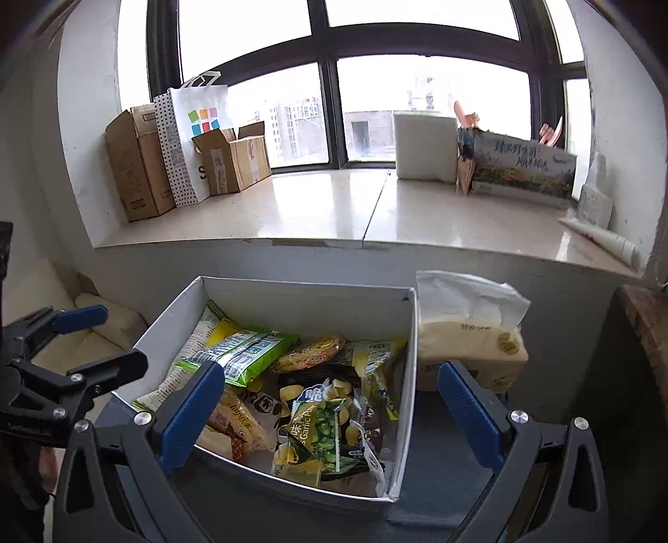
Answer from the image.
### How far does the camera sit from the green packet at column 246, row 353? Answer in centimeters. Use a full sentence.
In this image, the depth of the green packet at column 246, row 353 is roughly 25.7 cm.

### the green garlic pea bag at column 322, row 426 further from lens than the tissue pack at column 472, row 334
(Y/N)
N.

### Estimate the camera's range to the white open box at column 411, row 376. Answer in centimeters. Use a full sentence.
From the lens, the white open box at column 411, row 376 is about 18.6 cm away.

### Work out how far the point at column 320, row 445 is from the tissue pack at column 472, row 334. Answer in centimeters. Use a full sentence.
From the point at column 320, row 445 to the tissue pack at column 472, row 334 it is 19.3 cm.

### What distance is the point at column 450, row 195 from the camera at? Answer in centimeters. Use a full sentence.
Seen from the camera, the point at column 450, row 195 lies at a depth of 49.2 cm.

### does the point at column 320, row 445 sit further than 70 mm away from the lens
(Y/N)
Y.

